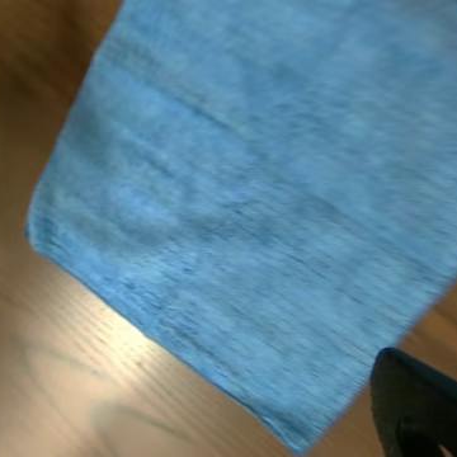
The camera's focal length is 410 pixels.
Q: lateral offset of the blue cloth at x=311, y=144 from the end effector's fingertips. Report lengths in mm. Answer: right: 97 millimetres
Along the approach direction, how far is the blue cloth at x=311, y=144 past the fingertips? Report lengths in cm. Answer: around 20.9 centimetres
